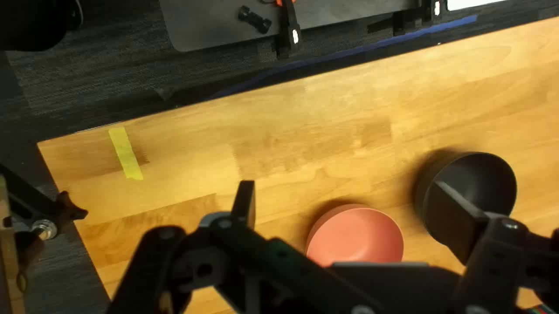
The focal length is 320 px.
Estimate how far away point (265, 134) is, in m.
0.53
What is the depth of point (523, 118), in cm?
59.0
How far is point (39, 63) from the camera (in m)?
1.19
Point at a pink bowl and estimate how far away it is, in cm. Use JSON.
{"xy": [355, 235], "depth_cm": 59.8}
